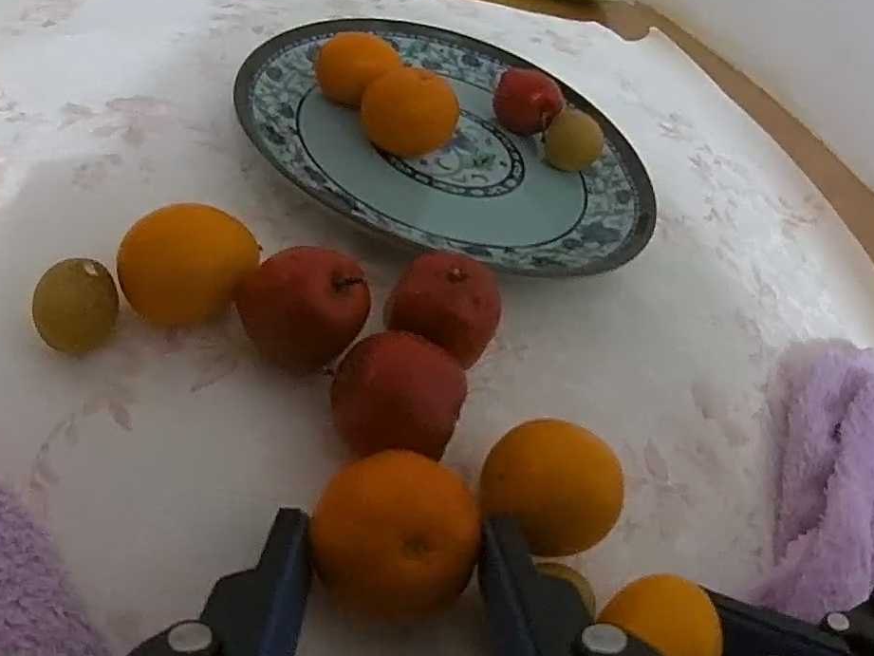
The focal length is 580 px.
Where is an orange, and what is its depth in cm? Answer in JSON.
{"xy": [396, 533], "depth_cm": 10.4}
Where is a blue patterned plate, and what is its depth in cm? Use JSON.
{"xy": [604, 248], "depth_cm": 19.8}
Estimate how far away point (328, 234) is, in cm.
18.3
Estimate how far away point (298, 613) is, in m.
0.100
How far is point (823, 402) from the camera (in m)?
0.183
